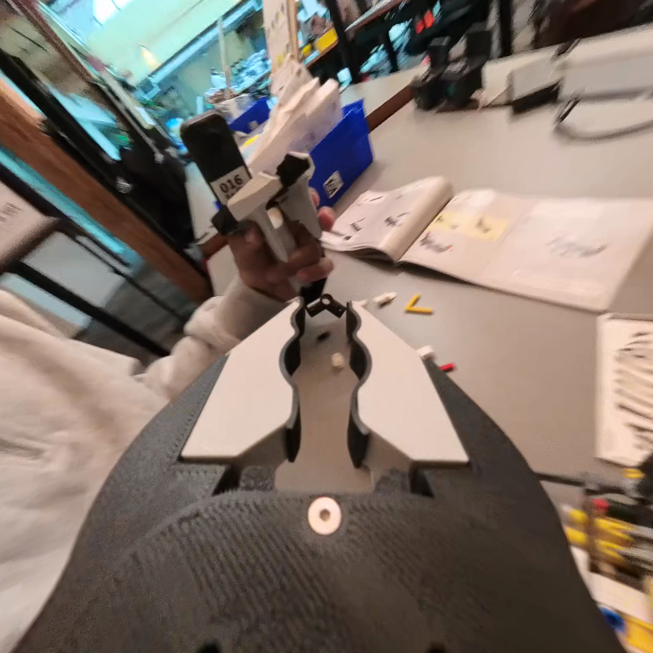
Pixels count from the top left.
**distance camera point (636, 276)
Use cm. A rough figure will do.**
The camera is 20 centimetres from point (636, 276).

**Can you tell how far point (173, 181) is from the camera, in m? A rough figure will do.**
Around 1.88 metres.

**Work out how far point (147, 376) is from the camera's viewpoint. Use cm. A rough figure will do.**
35 centimetres from the camera.

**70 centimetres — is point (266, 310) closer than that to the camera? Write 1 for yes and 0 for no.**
1

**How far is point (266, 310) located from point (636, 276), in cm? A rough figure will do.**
Straight line: 32 centimetres.

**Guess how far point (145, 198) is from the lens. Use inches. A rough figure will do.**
Roughly 74 inches.

